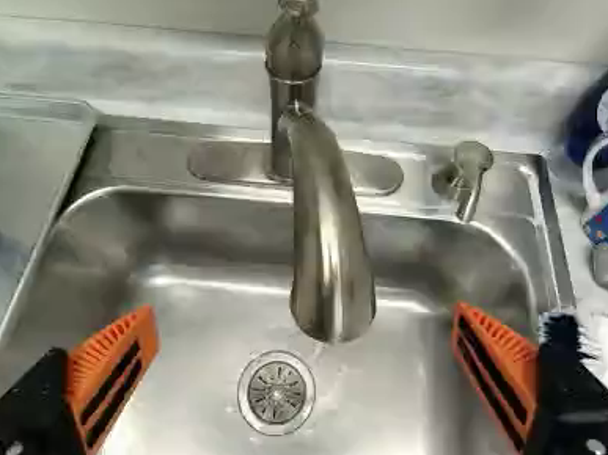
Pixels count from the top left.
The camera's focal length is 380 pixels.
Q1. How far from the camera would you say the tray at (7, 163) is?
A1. 453 mm

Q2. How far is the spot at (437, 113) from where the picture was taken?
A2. 461 mm

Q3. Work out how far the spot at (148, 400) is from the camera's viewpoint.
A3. 538 mm

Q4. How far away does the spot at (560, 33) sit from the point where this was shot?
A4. 387 mm

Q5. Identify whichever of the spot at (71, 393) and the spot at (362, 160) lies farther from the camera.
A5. The spot at (362, 160)

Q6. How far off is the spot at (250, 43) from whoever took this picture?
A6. 420 mm

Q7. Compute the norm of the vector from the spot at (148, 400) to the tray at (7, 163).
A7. 365 mm

